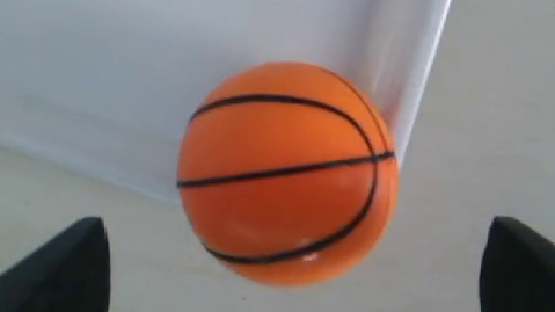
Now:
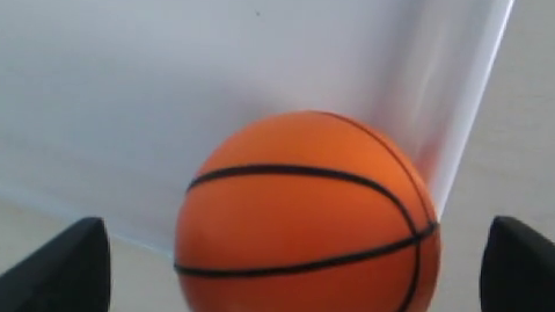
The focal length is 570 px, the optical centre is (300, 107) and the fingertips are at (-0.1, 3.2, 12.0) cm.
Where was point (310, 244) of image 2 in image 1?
[289, 156]
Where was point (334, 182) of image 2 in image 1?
[310, 109]
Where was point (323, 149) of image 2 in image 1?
[302, 84]
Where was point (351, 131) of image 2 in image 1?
[324, 75]
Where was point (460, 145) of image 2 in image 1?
[418, 100]
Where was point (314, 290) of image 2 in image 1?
[290, 193]
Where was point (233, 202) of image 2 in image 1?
[228, 124]
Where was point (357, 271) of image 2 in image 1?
[325, 179]
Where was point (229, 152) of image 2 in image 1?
[226, 88]
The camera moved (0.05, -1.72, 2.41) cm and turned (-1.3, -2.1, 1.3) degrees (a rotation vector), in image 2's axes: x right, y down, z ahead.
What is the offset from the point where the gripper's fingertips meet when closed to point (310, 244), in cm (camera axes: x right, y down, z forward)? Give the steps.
Match in image 1: (289, 156)
Lens distortion: small
Corrected for the turn = (289, 156) rotated by (1.3, 2.1, -1.3) degrees = (311, 143)
Disparity in y = 143 − 244 = -101 px
Pixels from centre = 143 − 107 = 36 px
Depth = (focal length × move down − pixels from centre × move ahead) / disparity = (570 × (-1.72) − 36 × 2.41) / (-101) = (-980.4 − 86.76) / (-101) = -1067.16 / (-101) = 10.6 cm
Right of the camera = (x − centre x) × depth / focal length = (310 − 300) × 10.6 / 570 = 0.2 cm
Down from the camera = (y − centre y) × depth / focal length = (244 − 107) × 10.6 / 570 = 2.5 cm
From the fingertips = (right, down, depth) − fingertips = (0.2, 2.5, 10.6) − (-0.1, 3.2, 12.0) = (0.3, -0.7, -1.4) cm
Between the fingers? maybe
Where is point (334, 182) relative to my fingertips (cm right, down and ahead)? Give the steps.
Match in image 1: (310, 109)
Lens distortion: small
Corrected for the turn = (310, 109) rotated by (1.3, 2.1, -1.3) degrees = (331, 96)
Disparity in y = 96 − 182 = -86 px
Pixels from centre = 96 − 107 = -11 px
Depth = (focal length × move down − pixels from centre × move ahead) / disparity = (570 × (-1.72) − (-11) × 2.41) / (-86) = (-980.4 − (-26.51)) / (-86) = -953.89 / (-86) = 11.1 cm
Right of the camera = (x − centre x) × depth / focal length = (334 − 300) × 11.1 / 570 = 0.7 cm
Down from the camera = (y − centre y) × depth / focal length = (182 − 107) × 11.1 / 570 = 1.5 cm
From the fingertips = (right, down, depth) − fingertips = (0.7, 1.5, 11.1) − (-0.1, 3.2, 12.0) = (0.8, -1.7, -0.9) cm
Between the fingers? no
